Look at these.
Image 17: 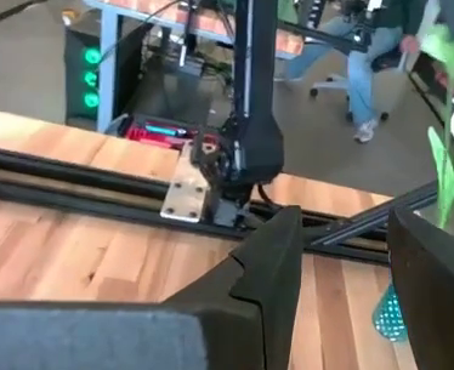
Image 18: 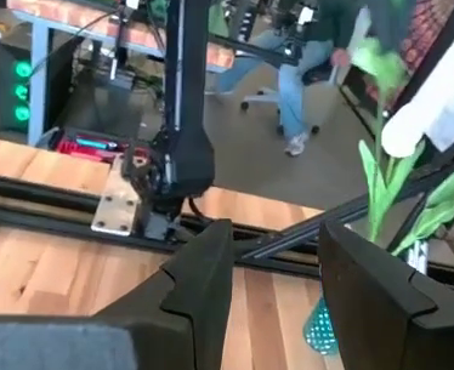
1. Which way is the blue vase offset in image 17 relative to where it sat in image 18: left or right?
right
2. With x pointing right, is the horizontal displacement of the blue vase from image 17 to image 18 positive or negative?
negative
